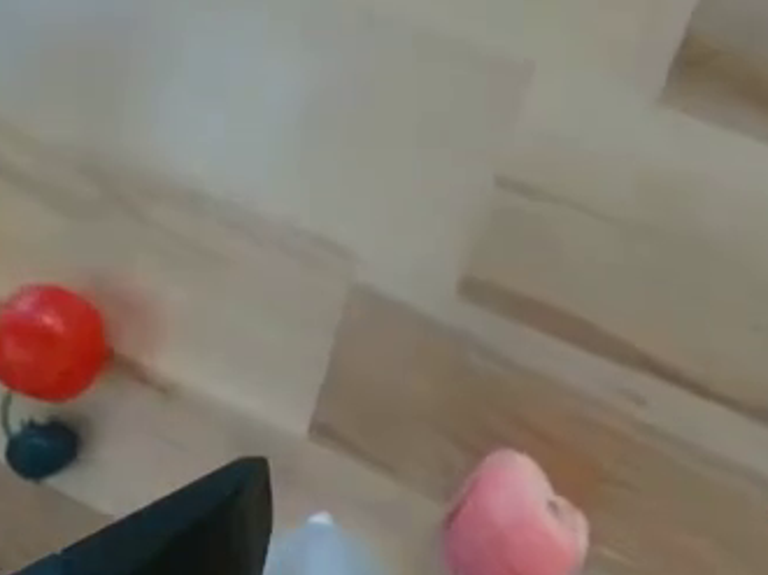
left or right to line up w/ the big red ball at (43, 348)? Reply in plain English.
From the hand's current position, the big red ball at (43, 348) is to the left.
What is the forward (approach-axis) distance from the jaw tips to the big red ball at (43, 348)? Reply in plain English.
The axial distance from the jaws to the big red ball at (43, 348) is 53 millimetres.
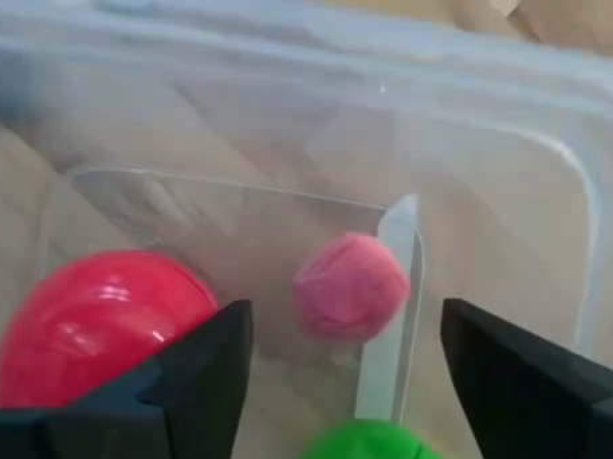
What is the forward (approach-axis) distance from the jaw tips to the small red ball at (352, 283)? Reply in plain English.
The axial distance from the jaws to the small red ball at (352, 283) is 10 millimetres.
